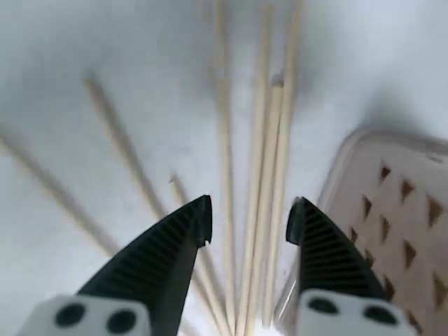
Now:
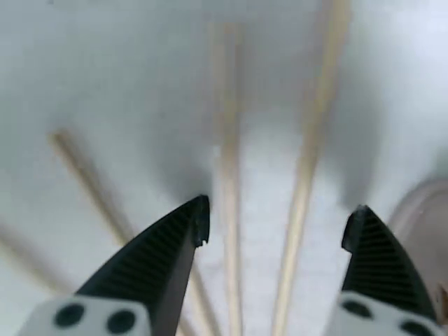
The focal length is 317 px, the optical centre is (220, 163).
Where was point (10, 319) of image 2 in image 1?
[31, 249]
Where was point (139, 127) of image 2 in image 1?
[145, 84]
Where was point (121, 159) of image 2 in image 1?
[130, 110]
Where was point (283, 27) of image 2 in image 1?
[253, 11]
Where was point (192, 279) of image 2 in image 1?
hidden
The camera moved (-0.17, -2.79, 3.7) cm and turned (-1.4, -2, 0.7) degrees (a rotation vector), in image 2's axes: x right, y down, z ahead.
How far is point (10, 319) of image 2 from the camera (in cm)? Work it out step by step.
In image 1: (31, 249)
Lens distortion: small
Without the rotation = (31, 249) rotated by (1.4, 2, -0.7) degrees = (48, 241)
Shift in y = 241 - 319 = -78 px
Pixels from centre = 241 - 163 = 78 px
Depth = (focal length × move down - pixels from centre × move ahead) / shift = (317 × (-2.79) - 78 × 3.7) / (-78) = (-884.43 - 288.6) / (-78) = -1173.03 / (-78) = 15.0 cm
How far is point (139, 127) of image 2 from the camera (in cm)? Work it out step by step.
In image 1: (145, 84)
Lens distortion: small
Without the rotation = (145, 84) rotated by (1.4, 2, -0.7) degrees = (155, 77)
Shift in y = 77 - 127 = -50 px
Pixels from centre = 77 - 163 = -86 px
Depth = (focal length × move down - pixels from centre × move ahead) / shift = (317 × (-2.79) - (-86) × 3.7) / (-50) = (-884.43 - (-318.2)) / (-50) = -566.23 / (-50) = 11.3 cm
